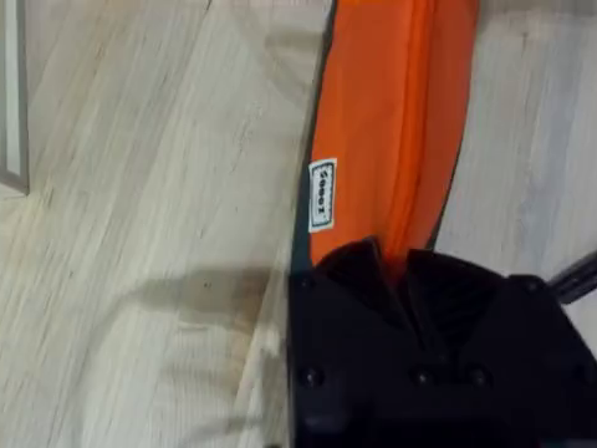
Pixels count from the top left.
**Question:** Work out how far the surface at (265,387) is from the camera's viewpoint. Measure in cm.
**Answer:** Approx. 26.0 cm

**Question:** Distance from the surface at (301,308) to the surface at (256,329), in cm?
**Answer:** Approx. 14.8 cm

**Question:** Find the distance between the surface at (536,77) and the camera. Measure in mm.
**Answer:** Approx. 305 mm

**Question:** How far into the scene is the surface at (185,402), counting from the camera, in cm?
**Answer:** Approx. 25.7 cm

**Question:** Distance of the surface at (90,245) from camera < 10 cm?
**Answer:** No

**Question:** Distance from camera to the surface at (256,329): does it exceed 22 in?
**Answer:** No

